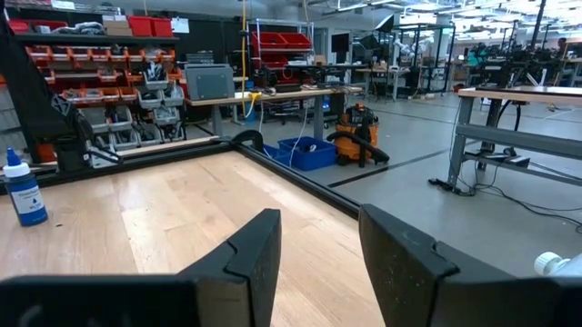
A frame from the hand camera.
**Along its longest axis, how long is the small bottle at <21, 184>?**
11.7cm

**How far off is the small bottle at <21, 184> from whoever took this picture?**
42.0cm

